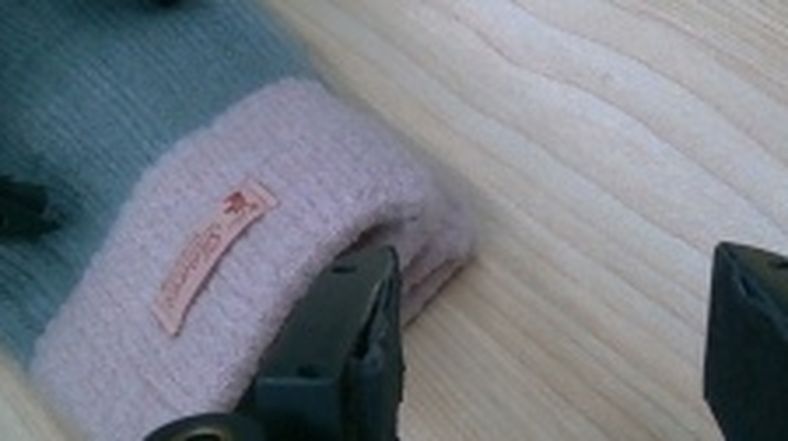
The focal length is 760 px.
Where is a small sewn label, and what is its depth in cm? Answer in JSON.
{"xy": [250, 201], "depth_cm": 14.5}
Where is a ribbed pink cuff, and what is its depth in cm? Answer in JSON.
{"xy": [131, 376], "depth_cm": 14.3}
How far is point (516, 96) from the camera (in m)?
0.190
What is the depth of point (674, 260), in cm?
17.0
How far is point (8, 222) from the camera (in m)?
0.162
